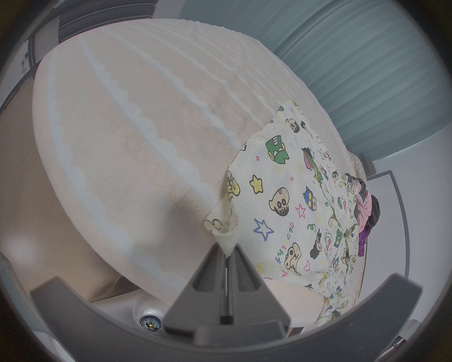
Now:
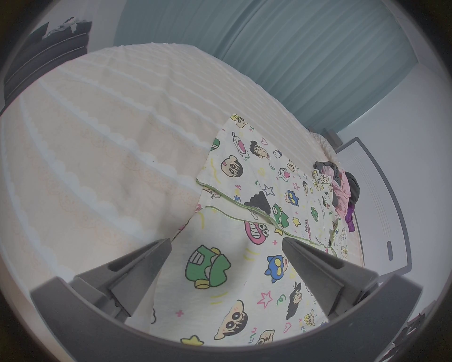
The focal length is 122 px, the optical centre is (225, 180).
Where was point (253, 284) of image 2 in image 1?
[295, 202]
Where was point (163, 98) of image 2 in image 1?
[244, 66]
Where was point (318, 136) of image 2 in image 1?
[354, 156]
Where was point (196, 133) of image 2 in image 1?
[267, 95]
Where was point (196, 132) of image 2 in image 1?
[266, 94]
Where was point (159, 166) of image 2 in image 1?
[245, 97]
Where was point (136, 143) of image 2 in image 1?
[231, 80]
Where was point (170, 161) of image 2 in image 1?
[251, 99]
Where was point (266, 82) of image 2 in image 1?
[317, 91]
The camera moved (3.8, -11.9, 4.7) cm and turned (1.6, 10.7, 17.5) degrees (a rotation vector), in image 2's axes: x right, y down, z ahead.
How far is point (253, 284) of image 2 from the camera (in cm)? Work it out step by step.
Match in image 1: (295, 202)
Lens distortion: too large to triangulate
Depth: about 12.0 cm
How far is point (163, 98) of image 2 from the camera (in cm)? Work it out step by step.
Match in image 1: (244, 66)
Lens distortion: too large to triangulate
Depth: about 19.9 cm
